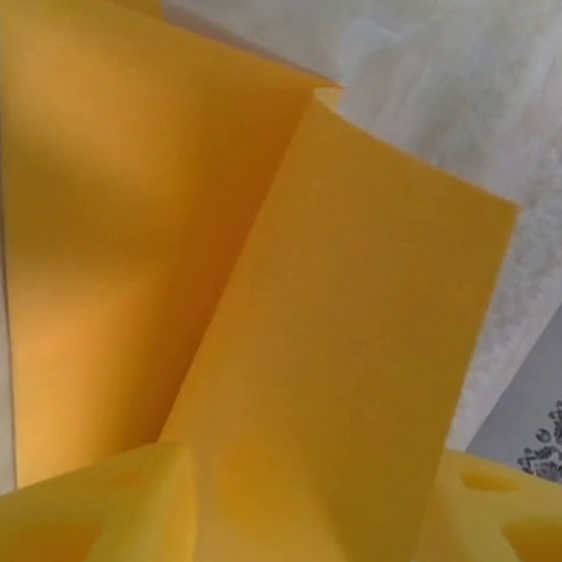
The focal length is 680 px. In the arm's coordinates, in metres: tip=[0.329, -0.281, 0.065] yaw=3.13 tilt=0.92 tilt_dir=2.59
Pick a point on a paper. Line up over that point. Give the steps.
Paper: at (328, 328)
Where the gripper would land: (268, 443)
Error right in the picture ≈ 0.014 m
Error up in the picture ≈ 0.013 m
Picture right, in the arm's axes = (cos(yaw), sin(yaw)) = (cos(3.13), sin(3.13)) = (-1.000, 0.012)
Picture up, in the arm's axes = (-sin(yaw), cos(yaw)) = (-0.012, -1.000)
Move = error right × picture right + error up × picture up = 0.014 × (-1.000, 0.012) + 0.013 × (-0.012, -1.000) = (-0.014, -0.013) m
New position = tip + move = (0.329, -0.281) + (-0.014, -0.013) = (0.315, -0.294) m
Length of the move = √((-0.014)² + (-0.013)²) = 0.019 m
Already lined up (within 0.02 m)? 0.019 < 0.02, so yes
